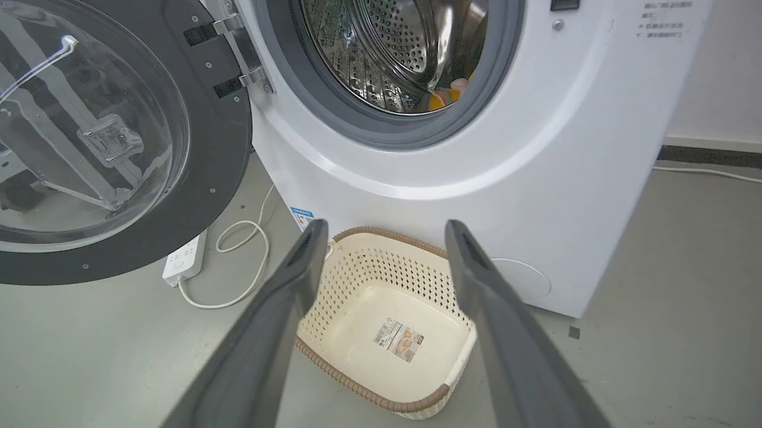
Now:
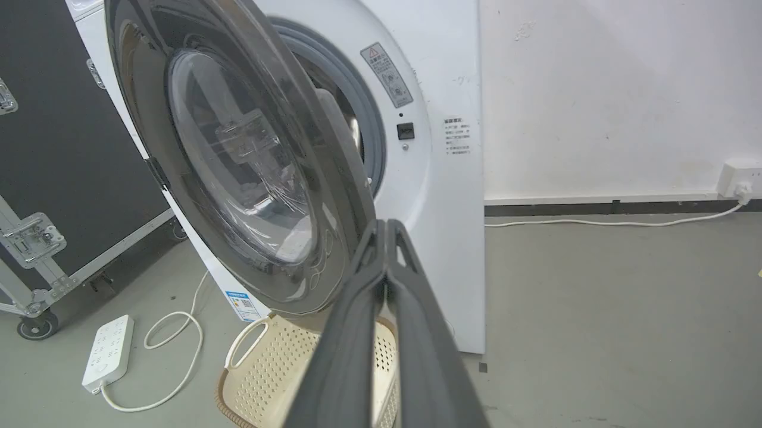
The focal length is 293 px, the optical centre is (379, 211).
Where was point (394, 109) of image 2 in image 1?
out of view
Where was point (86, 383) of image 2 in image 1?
[165, 276]
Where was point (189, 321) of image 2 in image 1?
[257, 231]
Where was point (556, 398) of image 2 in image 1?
[664, 385]
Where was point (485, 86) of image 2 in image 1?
out of view
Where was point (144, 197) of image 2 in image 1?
hidden
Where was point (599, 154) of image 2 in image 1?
out of view
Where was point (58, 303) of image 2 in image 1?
hidden
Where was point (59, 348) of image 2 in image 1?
hidden
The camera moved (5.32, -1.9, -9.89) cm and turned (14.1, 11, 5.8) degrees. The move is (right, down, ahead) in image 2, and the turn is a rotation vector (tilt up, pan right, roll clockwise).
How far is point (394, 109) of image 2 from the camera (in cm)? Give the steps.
In image 1: out of view, so can't triangulate
Estimated depth ≈ 38.3 cm
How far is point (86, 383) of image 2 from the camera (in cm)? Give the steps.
In image 1: (165, 276)
Lens distortion: too large to triangulate
Estimated depth ≈ 68.4 cm
